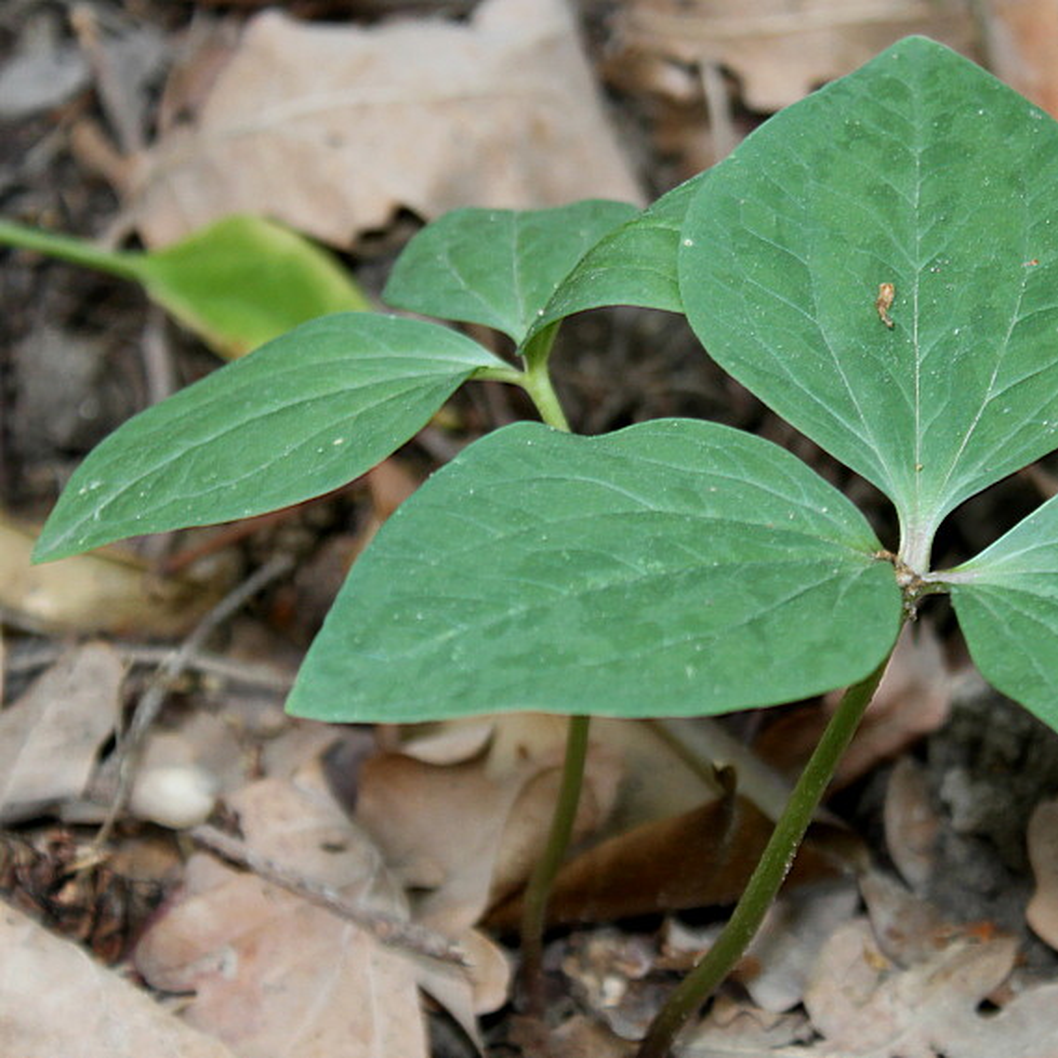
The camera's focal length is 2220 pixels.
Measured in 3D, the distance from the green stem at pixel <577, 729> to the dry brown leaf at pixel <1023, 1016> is 8.8 centimeters.
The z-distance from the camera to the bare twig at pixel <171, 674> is 41.8 centimeters.
